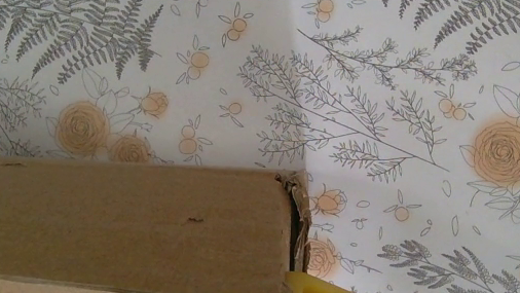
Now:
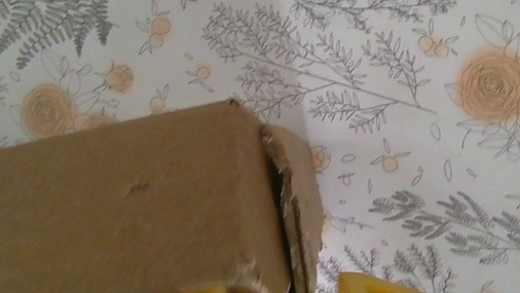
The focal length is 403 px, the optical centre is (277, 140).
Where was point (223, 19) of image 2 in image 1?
[259, 60]
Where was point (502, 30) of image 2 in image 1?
[516, 101]
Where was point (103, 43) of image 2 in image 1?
[143, 69]
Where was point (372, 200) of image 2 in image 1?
[381, 246]
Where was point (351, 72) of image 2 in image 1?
[374, 124]
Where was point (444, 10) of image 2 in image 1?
[465, 77]
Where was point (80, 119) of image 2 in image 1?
[112, 138]
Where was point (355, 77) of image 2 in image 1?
[377, 129]
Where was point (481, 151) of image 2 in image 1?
[487, 211]
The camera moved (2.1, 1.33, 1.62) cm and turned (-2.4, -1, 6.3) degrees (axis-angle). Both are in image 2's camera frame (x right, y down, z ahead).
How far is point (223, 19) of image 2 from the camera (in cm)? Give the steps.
Match in image 1: (259, 60)
Lens distortion: small
Corrected for the turn = (259, 60) rotated by (2.4, 1, -6.3) degrees = (256, 45)
Disparity in x = 256 - 223 = 33 px
Pixels from centre = 256 - 277 = -21 px
Depth = (focal length * move right - pixels from centre * move ahead) / disparity = (403 * 2.1 - (-21) * 1.62) / 33 = (846.3 - (-34.02)) / 33 = 880.32 / 33 = 26.7 cm
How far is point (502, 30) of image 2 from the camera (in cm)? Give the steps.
Match in image 1: (516, 101)
Lens distortion: small
Corrected for the turn = (516, 101) rotated by (2.4, 1, -6.3) degrees = (520, 57)
Disparity in y = 57 - 30 = 27 px
Pixels from centre = 57 - 140 = -83 px
Depth = (focal length * move down - pixels from centre * move ahead) / disparity = (403 * 1.33 - (-83) * 1.62) / 27 = (535.99 - (-134.46)) / 27 = 670.45 / 27 = 24.8 cm
